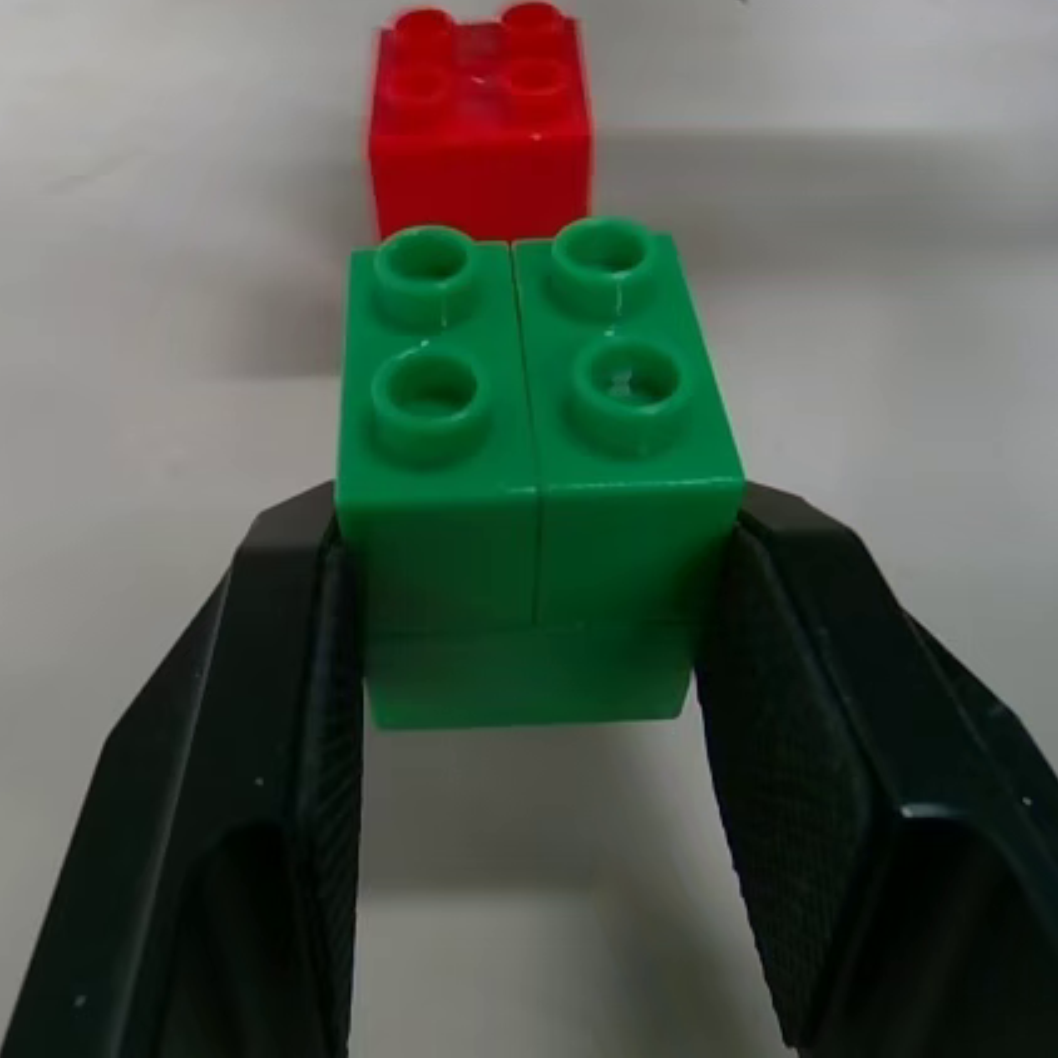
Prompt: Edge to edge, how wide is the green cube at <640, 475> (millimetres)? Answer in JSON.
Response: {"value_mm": 16}

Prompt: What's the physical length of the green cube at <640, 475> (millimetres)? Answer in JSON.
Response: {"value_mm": 37}

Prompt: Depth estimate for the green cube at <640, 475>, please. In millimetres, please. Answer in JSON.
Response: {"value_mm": 78}

